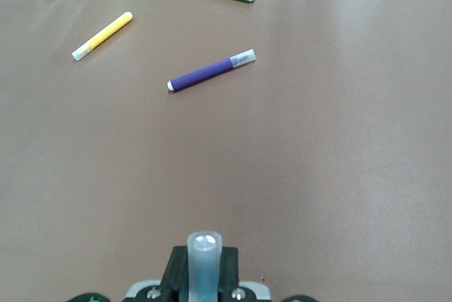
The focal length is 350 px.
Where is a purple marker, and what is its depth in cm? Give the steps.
Position in the image: (231, 63)
Edge pixels: (167, 87), (254, 54)
Apparent span = √((254 - 167)² + (87 - 54)²) = 93 px
Real span ≈ 13.2 cm
Depth = focal length · real span / apparent span = 350 · 13.2 / 93 = 49.7 cm
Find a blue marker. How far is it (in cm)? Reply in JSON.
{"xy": [205, 244], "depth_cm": 14.4}
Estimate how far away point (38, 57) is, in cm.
64.7
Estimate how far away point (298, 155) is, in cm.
39.1
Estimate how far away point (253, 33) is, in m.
0.539
